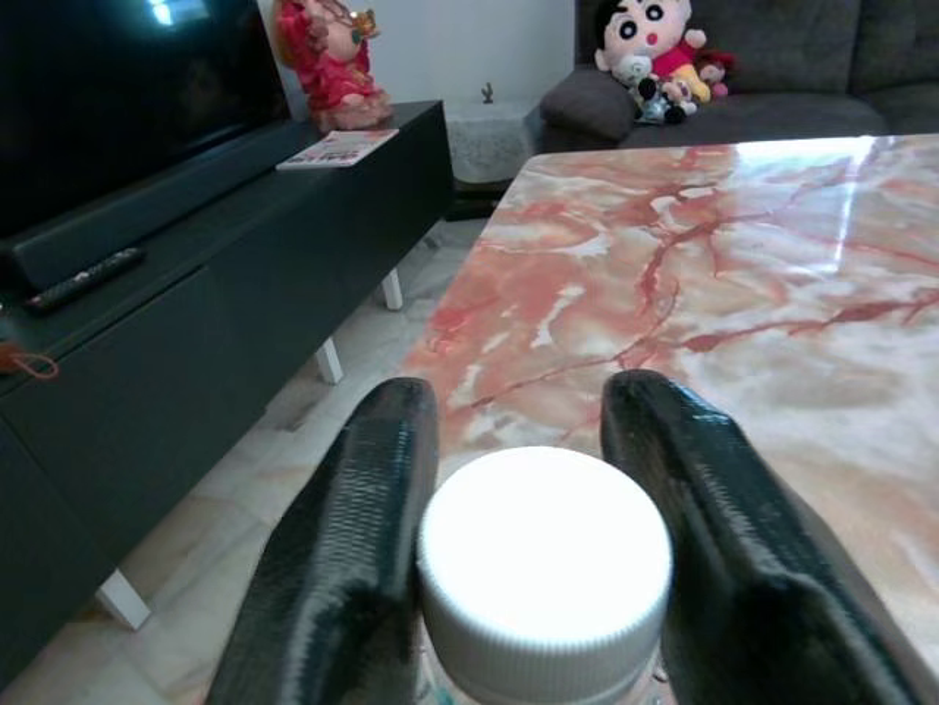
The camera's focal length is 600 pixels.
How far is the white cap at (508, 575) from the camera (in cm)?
6.2
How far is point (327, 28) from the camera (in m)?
1.421
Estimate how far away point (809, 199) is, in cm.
47.1
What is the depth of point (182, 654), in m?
0.949
